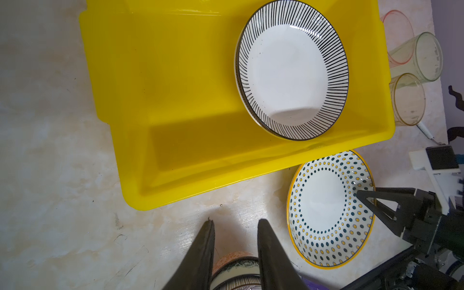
To get my fingers lined up with the bright yellow rectangular plastic bin at <191, 142>, which way and how far do I move sideways?
a. right by 6.3 centimetres
b. left by 6.3 centimetres
Answer: b
how much to nudge the hand left or right for the black-lined white ceramic plate at <292, 64>
a. left by 10.5 centimetres
b. right by 10.5 centimetres
Answer: b
How far is the black-lined white ceramic plate at <292, 64> in front of your fingers, counting only the direction they point?
a. 11.5 centimetres
b. 24.5 centimetres
Answer: b
From the tips of the fingers, how far forward along the approach axis is the bright yellow rectangular plastic bin at <191, 142>?
a. 4.4 centimetres
b. 8.4 centimetres
c. 2.3 centimetres
d. 15.9 centimetres
Answer: d
